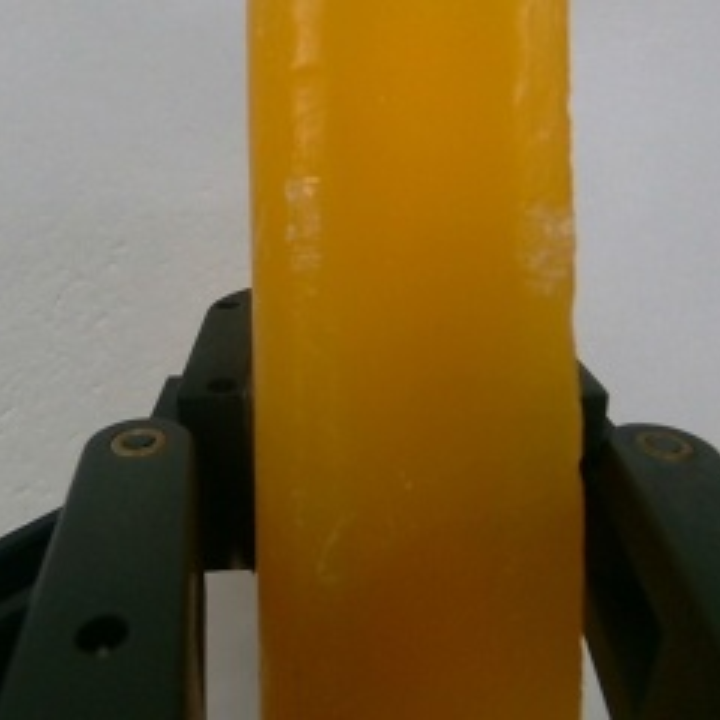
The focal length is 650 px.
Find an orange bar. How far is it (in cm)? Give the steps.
Position in the image: (421, 412)
Edge pixels: (257, 362), (575, 356)
Size in pixels = sqrt((575 - 257)^2 + (362 - 356)^2) = 318 px
Real size ≈ 3.6 cm
Depth = focal length * real size / size in pixels = 650 * 3.6 / 318 = 7.4 cm
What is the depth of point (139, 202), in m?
0.15
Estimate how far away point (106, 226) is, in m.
0.15
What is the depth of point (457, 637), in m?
0.07
